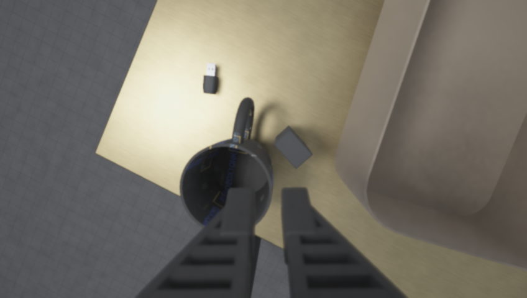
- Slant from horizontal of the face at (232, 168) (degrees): 0
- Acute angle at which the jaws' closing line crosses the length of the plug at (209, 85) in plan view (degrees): 83
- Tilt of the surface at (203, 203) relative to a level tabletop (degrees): 89
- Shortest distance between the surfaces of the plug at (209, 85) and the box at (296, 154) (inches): 2.9
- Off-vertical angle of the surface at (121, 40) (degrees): 90
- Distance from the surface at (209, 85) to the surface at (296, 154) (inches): 4.6
